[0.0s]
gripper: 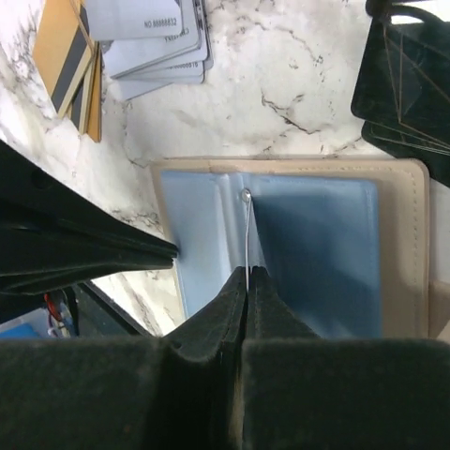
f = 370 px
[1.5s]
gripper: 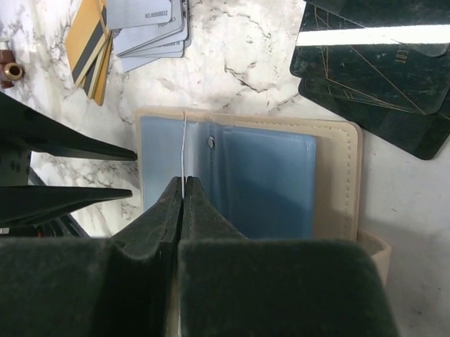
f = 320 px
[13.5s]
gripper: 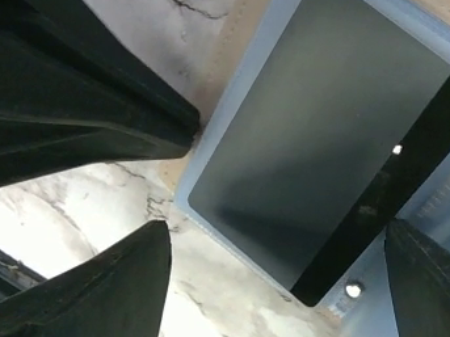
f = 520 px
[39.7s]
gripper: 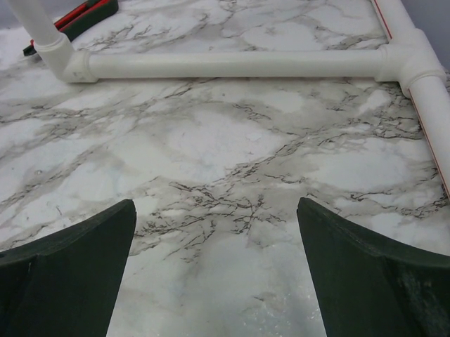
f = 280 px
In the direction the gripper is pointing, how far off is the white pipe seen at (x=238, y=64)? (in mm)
180
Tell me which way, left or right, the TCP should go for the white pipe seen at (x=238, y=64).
right
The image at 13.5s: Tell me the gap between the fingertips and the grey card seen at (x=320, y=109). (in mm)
37
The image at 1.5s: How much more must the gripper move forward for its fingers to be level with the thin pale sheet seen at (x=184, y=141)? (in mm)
27
